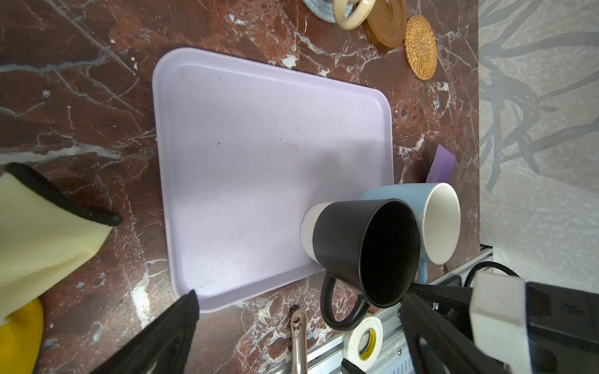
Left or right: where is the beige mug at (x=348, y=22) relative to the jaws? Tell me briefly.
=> For alignment with the beige mug at (x=348, y=22), the direction of travel is right.
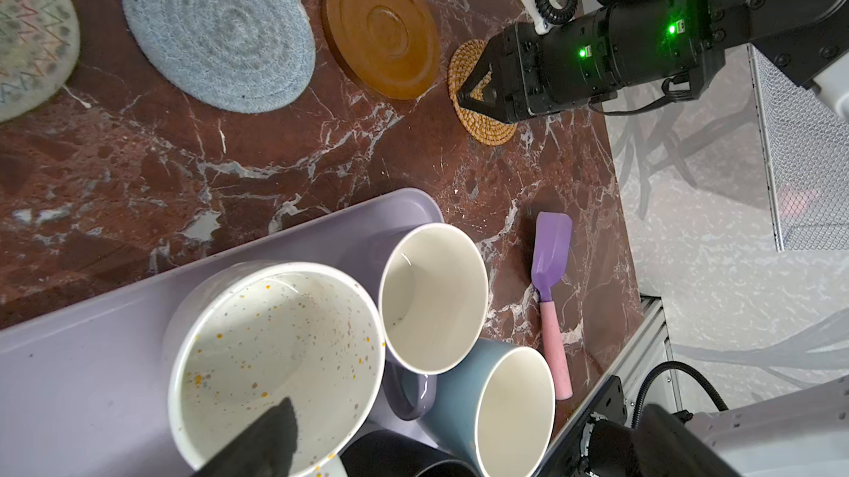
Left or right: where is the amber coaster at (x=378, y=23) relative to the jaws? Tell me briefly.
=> For alignment with the amber coaster at (x=378, y=23), the direction of travel is left.
